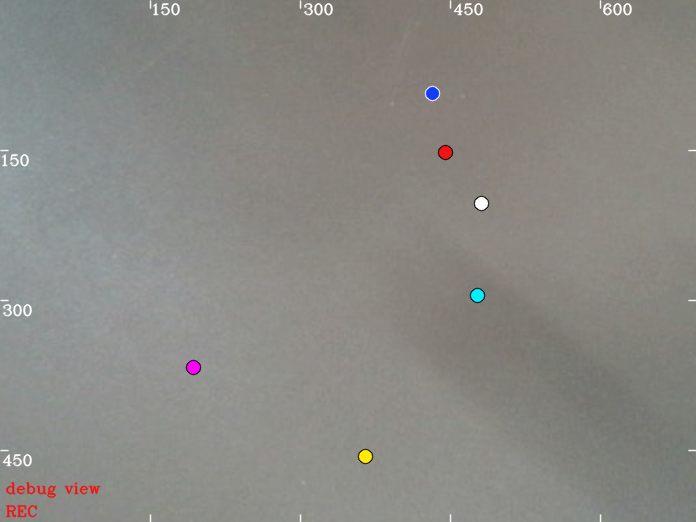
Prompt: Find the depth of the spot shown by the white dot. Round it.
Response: roughly 30 centimeters

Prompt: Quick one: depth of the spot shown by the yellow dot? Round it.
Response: roughly 27 centimeters

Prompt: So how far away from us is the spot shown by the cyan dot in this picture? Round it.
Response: roughly 29 centimeters

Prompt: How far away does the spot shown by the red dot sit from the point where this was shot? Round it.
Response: roughly 30 centimeters

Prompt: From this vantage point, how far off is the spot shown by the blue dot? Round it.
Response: roughly 31 centimeters

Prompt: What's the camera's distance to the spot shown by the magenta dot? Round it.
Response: roughly 28 centimeters

